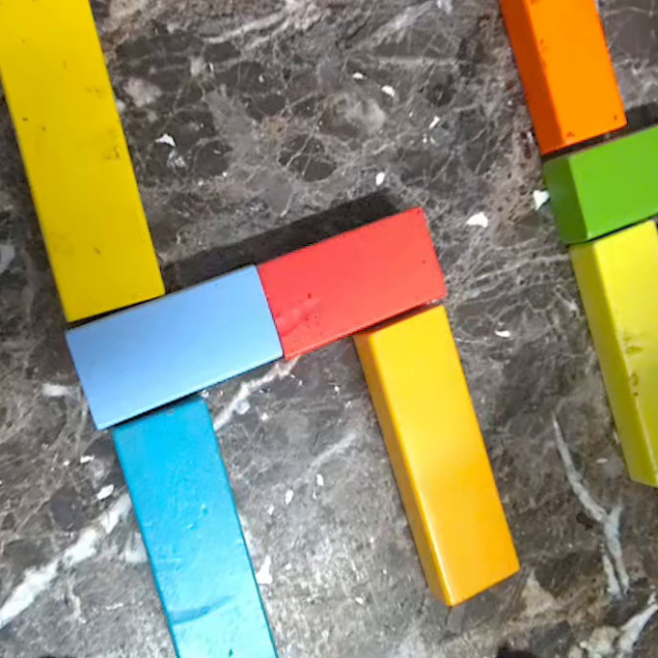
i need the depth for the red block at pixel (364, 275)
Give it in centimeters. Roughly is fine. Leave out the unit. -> 21
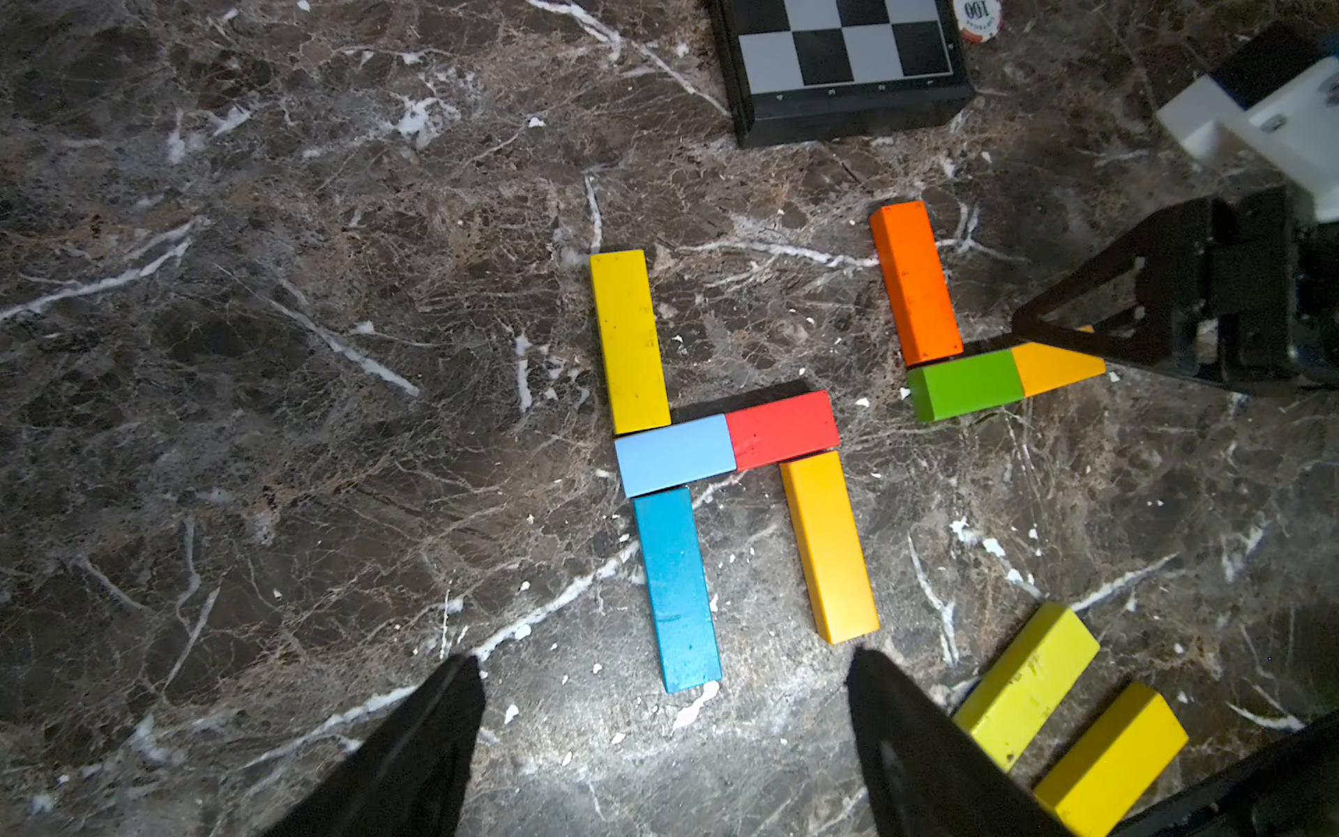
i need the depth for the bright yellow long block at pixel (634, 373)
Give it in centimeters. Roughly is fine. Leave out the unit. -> 24
